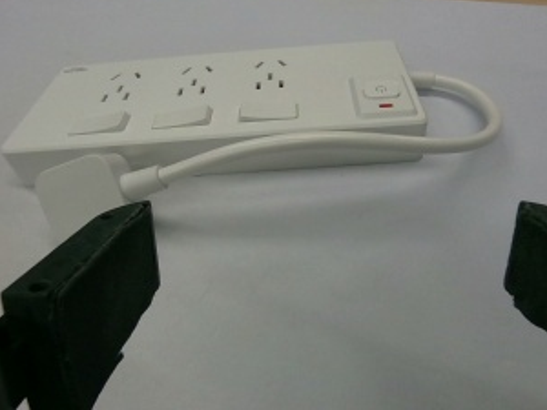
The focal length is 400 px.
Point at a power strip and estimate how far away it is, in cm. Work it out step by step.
Location: (159, 110)
Edges: (14, 129), (411, 81)
Size in the image = √((411 − 14)² + (129 − 81)²) = 400 px
Physical size ≈ 21.2 cm
Depth = focal length × physical size / size in the image = 400 × 21.2 / 400 = 21.2 cm
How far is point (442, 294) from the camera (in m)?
0.150
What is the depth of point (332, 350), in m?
0.138
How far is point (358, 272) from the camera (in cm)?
15.9
